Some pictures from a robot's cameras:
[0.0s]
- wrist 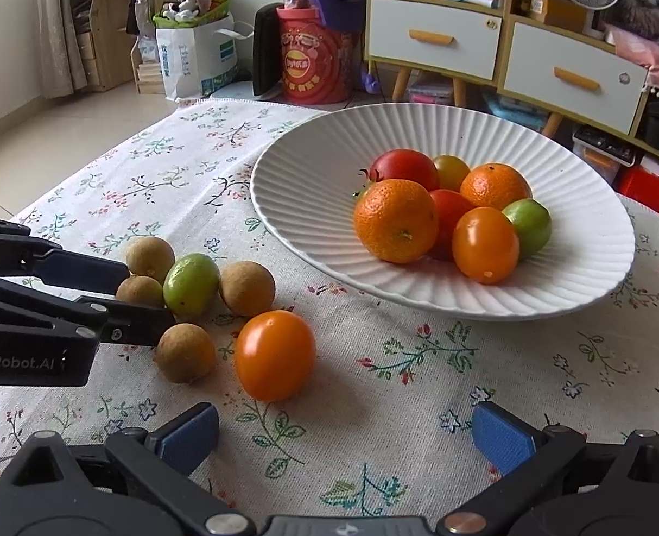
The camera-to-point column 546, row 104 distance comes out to 87 cm.
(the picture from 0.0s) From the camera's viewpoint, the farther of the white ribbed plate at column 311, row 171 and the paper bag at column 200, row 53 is the paper bag.
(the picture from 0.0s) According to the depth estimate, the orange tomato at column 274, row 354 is 14 cm from the camera.
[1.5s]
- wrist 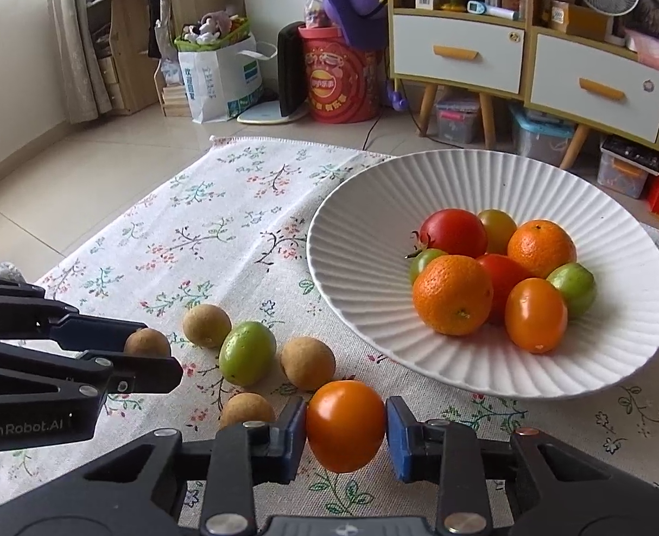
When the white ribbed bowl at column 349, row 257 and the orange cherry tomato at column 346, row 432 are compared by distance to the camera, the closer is the orange cherry tomato.
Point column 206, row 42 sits 124 cm from the camera.
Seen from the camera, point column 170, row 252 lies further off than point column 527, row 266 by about 10 cm.
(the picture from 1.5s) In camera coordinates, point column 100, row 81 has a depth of 170 cm.
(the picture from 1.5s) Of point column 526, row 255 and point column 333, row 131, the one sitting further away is point column 333, row 131.
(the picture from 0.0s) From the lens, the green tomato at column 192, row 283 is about 18 cm away.
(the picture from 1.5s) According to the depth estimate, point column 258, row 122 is 136 cm from the camera.
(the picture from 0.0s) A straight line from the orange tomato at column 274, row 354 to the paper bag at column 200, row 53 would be 148 cm long.
